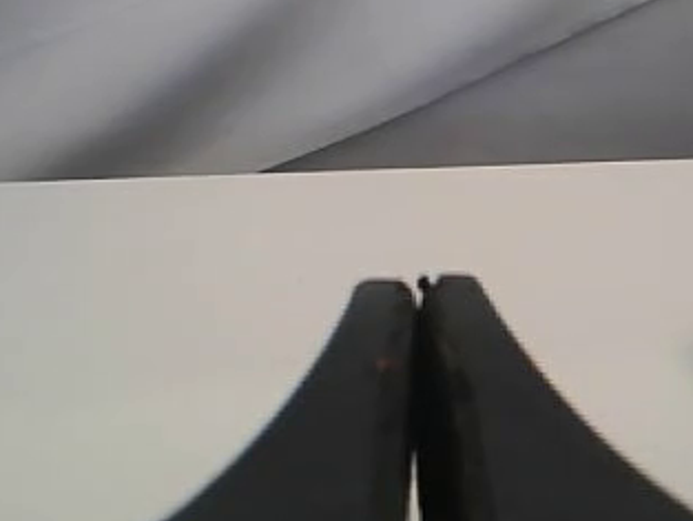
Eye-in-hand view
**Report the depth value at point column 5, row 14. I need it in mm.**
It's about 901 millimetres away.

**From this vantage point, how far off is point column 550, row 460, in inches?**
The camera is 3.2 inches from point column 550, row 460.

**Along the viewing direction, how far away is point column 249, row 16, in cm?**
It's 90.6 centimetres away.

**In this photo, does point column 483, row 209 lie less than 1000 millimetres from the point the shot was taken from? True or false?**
True.

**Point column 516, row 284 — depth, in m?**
Somewhere near 0.576 metres.

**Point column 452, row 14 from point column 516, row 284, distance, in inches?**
About 15.8 inches, straight-line.

